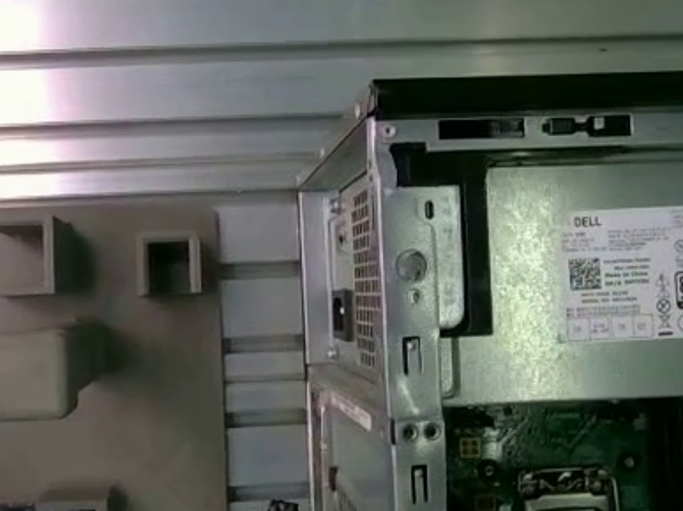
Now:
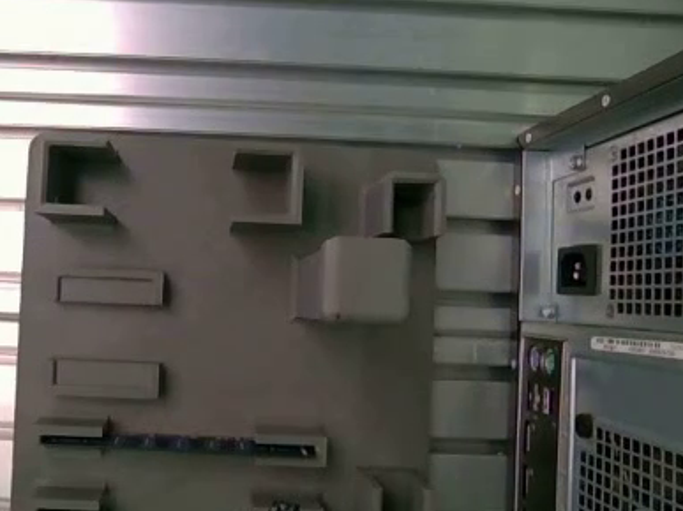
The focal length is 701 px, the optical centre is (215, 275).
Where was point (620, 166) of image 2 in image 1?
[355, 213]
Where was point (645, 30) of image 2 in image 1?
[420, 58]
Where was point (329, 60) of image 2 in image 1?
[100, 116]
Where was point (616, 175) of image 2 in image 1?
[354, 222]
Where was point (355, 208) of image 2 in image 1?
[131, 266]
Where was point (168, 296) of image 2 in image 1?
out of view
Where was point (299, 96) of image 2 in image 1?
[72, 154]
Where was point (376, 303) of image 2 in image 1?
[30, 399]
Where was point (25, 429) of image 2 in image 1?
out of view
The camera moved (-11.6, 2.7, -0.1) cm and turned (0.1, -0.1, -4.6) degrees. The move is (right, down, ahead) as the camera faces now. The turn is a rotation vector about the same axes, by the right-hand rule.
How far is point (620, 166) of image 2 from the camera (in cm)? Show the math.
In image 1: (355, 213)
Lens distortion: small
With the camera's turn undone = (355, 213) rotated by (-0.1, 0.1, 4.6) degrees = (361, 226)
Parallax in x = 361 - 620 = -259 px
Pixels from centre = 361 - 215 = 146 px
Depth = (focal length · move right - pixels from centre · move ahead) / parallax = (701 · (-11.6) - 146 · (-0.1)) / (-259) = (-8131.6 - (-14.6)) / (-259) = -8117 / (-259) = 31.3 cm
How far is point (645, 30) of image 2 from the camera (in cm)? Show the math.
In image 1: (420, 58)
Lens distortion: small
With the camera's turn undone = (420, 58) rotated by (-0.1, 0.1, 4.6) degrees = (438, 76)
Parallax in x = 438 - 645 = -207 px
Pixels from centre = 438 - 215 = 223 px
Depth = (focal length · move right - pixels from centre · move ahead) / parallax = (701 · (-11.6) - 223 · (-0.1)) / (-207) = (-8131.6 - (-22.3)) / (-207) = -8109.3 / (-207) = 39.2 cm
